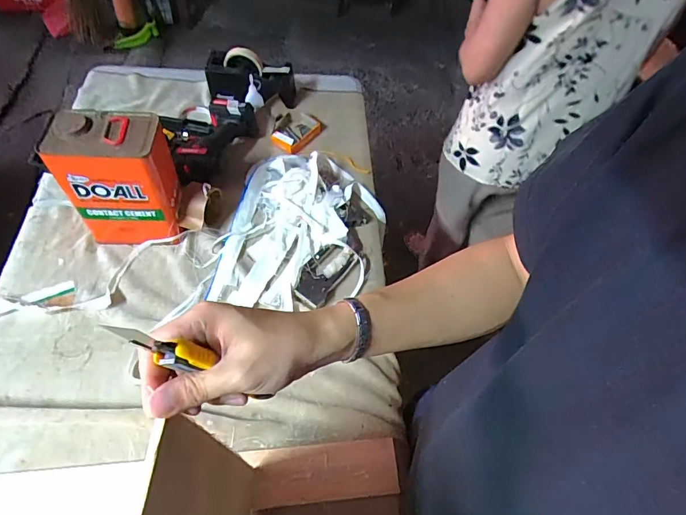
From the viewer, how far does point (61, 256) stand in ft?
2.635

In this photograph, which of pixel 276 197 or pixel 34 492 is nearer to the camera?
pixel 34 492

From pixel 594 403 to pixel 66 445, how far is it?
68.8cm

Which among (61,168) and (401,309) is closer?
(401,309)

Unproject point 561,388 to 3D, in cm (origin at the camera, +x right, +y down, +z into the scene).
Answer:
(14.4, 8.6, 28.0)

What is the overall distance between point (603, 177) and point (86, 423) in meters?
0.716

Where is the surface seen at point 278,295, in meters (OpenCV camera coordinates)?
(-0.119, 0.070, 0.775)

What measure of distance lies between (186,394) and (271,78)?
3.056 ft

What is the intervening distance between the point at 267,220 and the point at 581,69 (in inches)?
27.44

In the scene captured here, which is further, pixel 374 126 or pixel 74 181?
pixel 374 126

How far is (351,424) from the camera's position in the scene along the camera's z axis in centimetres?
66.4

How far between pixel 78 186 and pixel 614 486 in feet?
2.535

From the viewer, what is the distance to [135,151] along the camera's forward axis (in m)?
0.664

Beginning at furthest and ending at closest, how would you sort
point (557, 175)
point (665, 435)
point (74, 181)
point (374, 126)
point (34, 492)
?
point (374, 126) → point (74, 181) → point (34, 492) → point (557, 175) → point (665, 435)

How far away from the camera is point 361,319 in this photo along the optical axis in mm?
332

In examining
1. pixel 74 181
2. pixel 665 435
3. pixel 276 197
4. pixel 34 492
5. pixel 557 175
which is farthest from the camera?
pixel 276 197

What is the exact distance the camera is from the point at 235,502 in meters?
0.586

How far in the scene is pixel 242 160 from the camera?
97.1 centimetres

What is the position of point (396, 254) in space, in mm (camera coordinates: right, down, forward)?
(222, -12, 1761)

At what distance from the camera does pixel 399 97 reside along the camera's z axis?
2.499 metres

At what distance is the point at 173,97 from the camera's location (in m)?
1.045

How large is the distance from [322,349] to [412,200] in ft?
5.333

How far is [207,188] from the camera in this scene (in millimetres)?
805
